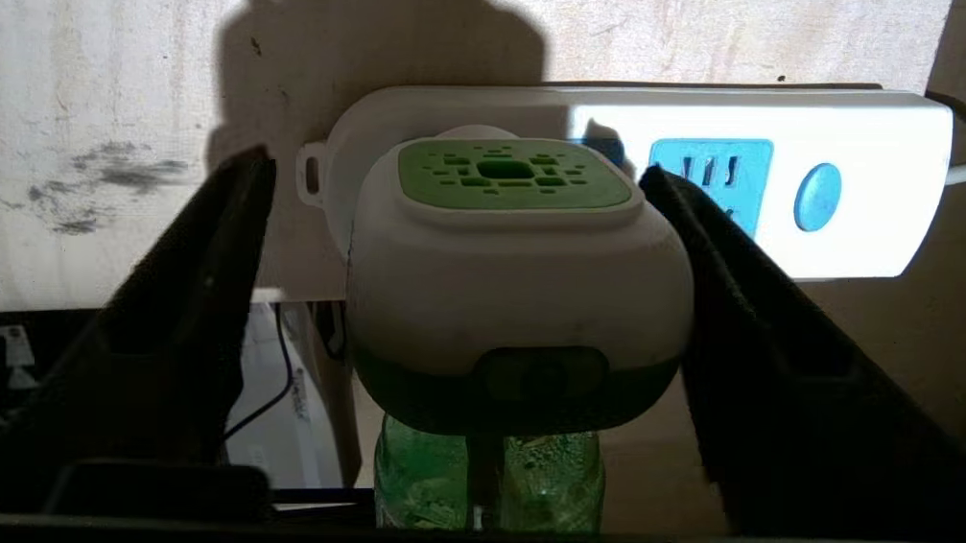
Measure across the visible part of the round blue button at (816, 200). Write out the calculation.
Actual size ≈ 1.9 cm
Endpoints: (808, 231), (827, 163)
Size in the image = √((827 - 808)² + (231 - 163)²) = 71 px
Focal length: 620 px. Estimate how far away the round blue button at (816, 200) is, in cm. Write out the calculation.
Depth = focal length · actual size / size in the image = 620 · 1.9 / 71 = 16.6 cm
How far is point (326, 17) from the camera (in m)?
0.176
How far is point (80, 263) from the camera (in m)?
0.193
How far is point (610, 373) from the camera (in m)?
0.083
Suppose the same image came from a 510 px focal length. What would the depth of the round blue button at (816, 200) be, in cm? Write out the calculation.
Depth = focal length · actual size / size in the image = 510 · 1.9 / 71 = 13.6 cm
